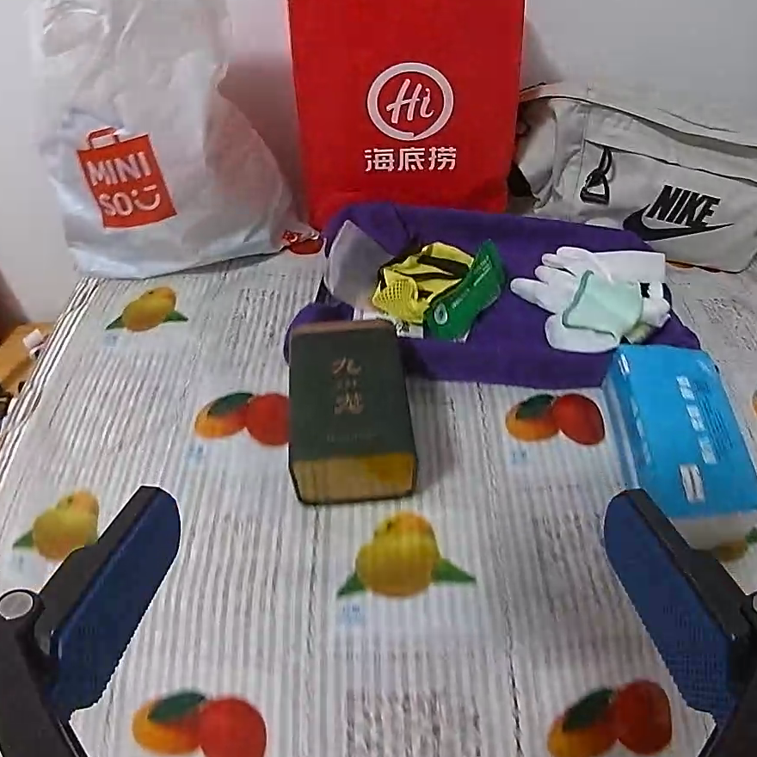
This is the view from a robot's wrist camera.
In image terms, the vertical direction the dark green box near <350, 413> must move to reach the yellow pouch is up.
Taking the blue tissue pack as reference, the yellow pouch appears on the left side in the photo.
Looking at the image, the yellow pouch is positioned relative to the blue tissue pack in this vertical direction: up.
Pushing the blue tissue pack to the yellow pouch moves it, in depth from the camera, farther
Taking the blue tissue pack as reference, the dark green box near <350, 413> appears on the left side in the photo.
Judged by distance to the camera, the yellow pouch versus the dark green box near <350, 413> is farther.
direction to move the purple cloth near <488, 348> to reach the blue tissue pack, left or right: right
